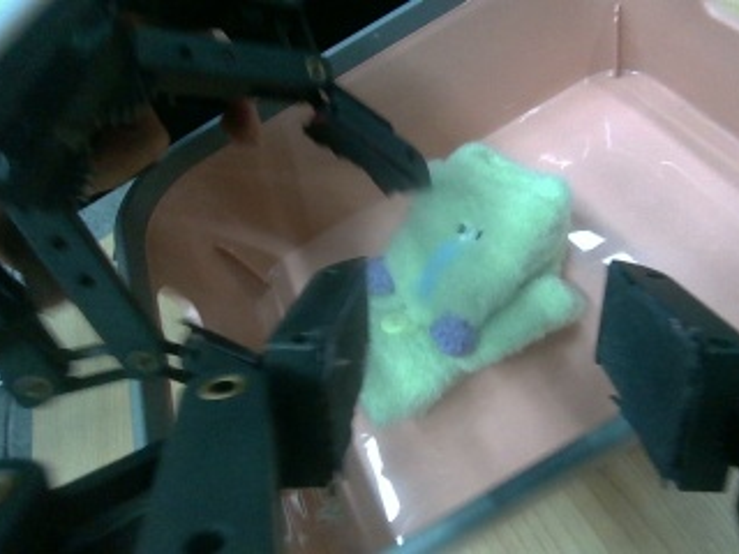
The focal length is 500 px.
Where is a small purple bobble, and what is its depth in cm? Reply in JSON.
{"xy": [451, 331], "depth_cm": 18.4}
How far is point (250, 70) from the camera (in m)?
0.135
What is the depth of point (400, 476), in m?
0.205
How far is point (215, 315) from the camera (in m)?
0.224
